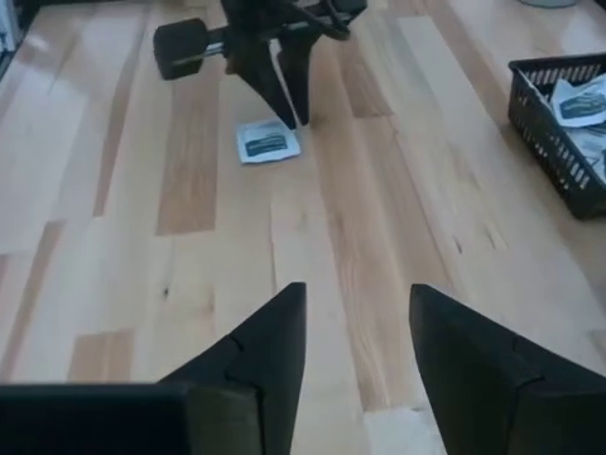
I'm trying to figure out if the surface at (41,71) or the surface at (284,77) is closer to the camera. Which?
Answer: the surface at (284,77)
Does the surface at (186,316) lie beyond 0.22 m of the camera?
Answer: yep
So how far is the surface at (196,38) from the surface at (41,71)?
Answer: 0.252 m
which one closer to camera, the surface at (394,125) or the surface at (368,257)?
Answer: the surface at (368,257)
